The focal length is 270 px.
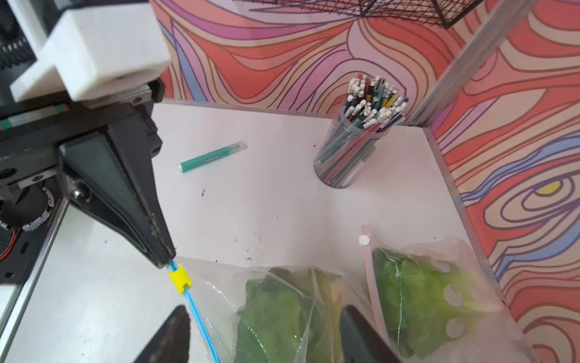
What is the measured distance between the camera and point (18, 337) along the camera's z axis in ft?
1.047

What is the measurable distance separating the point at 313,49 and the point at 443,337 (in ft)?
1.597

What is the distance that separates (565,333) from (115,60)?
0.624 m

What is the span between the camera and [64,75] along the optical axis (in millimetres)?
87

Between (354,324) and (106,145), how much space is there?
143mm

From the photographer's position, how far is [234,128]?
0.552 metres

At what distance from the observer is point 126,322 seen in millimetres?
356

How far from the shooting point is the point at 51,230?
1.255 feet

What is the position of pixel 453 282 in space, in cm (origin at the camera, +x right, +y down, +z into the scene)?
(21.2, 12.1, 39.0)

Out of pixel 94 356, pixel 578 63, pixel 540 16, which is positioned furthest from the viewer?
pixel 540 16

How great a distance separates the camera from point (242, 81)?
0.592m

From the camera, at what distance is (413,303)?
0.372 metres

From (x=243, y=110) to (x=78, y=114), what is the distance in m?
0.462

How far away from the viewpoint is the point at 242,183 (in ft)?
1.634

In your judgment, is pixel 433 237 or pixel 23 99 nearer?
pixel 23 99

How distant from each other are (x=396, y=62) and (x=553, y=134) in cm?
27.8

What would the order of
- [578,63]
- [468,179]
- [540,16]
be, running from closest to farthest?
[578,63] → [540,16] → [468,179]

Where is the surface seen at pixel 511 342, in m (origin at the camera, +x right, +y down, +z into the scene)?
(0.280, 0.189, 0.391)

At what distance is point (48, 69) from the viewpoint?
9.4cm

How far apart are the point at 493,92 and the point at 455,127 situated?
9.8cm

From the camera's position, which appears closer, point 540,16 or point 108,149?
point 108,149

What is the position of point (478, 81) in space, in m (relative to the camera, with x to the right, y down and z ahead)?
(0.383, -0.194, 0.592)

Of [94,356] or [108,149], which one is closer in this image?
[108,149]
